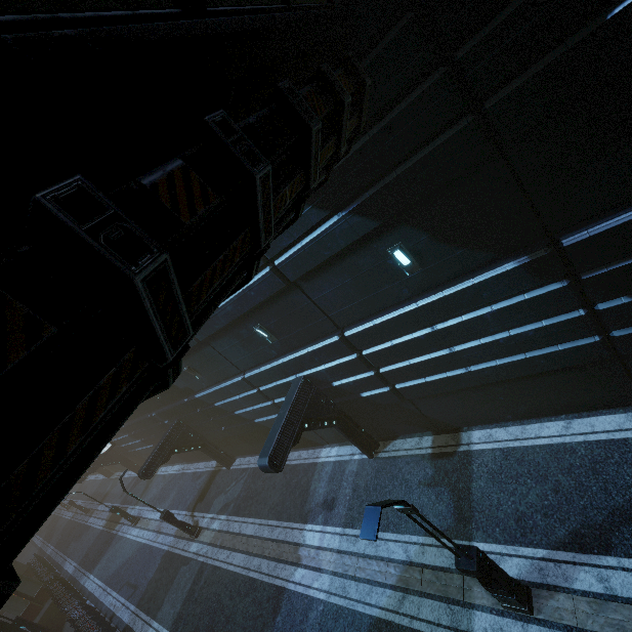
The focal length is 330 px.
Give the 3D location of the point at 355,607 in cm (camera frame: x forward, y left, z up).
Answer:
(1042, -125, -918)

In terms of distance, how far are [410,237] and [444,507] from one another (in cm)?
877

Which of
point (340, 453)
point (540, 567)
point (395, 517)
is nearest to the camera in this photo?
point (540, 567)

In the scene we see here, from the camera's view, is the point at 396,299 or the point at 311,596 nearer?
the point at 396,299

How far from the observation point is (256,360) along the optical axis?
44.6 feet

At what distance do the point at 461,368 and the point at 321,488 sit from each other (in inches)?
356

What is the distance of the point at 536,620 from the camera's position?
760 cm

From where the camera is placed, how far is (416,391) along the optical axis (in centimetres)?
1130

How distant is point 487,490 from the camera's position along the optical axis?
10.2 metres

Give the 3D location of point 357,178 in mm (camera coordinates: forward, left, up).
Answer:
(7071, -902, 2974)

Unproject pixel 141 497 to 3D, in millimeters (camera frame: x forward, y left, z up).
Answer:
(29367, 15647, -16238)

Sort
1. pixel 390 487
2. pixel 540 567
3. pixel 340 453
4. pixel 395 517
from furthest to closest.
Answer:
pixel 340 453, pixel 390 487, pixel 395 517, pixel 540 567

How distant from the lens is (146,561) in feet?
69.0

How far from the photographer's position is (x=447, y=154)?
6.23 meters

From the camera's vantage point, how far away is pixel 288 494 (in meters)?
16.3

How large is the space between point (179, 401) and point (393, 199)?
17.2 m

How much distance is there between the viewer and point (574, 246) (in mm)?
6624

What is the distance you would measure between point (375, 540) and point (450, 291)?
5688 millimetres

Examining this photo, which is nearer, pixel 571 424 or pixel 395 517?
pixel 571 424

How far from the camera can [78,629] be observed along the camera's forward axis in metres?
18.8

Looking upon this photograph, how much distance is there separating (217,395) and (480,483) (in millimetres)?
11963

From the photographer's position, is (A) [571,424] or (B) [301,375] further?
(B) [301,375]

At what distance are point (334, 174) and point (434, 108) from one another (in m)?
2.26
